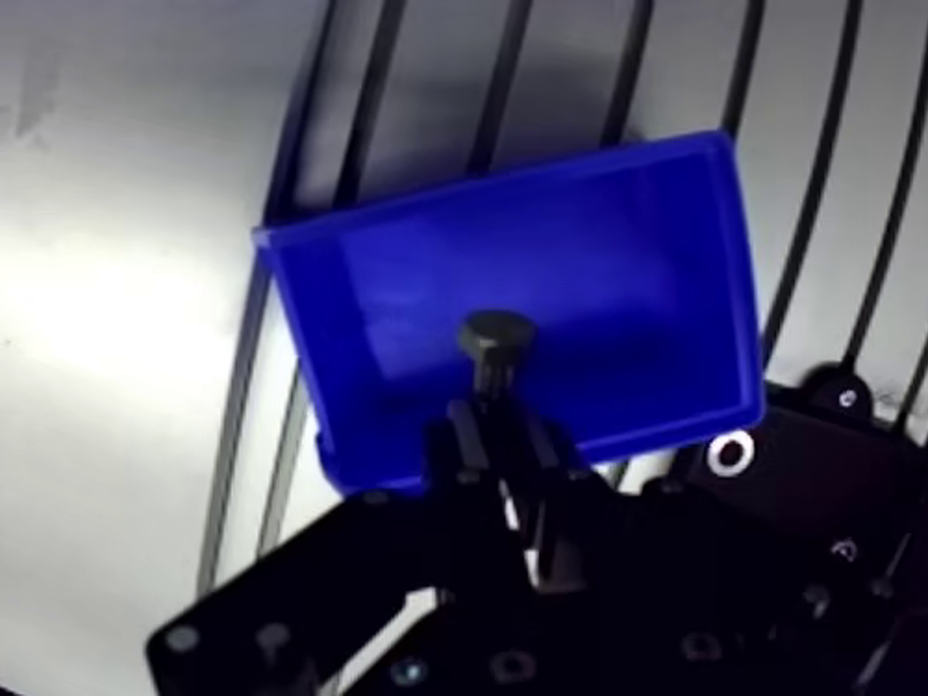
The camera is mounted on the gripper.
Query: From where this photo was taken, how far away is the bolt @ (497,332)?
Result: 16.2 centimetres
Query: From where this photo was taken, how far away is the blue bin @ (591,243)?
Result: 28.3 centimetres
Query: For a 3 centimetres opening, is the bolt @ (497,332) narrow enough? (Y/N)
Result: Y
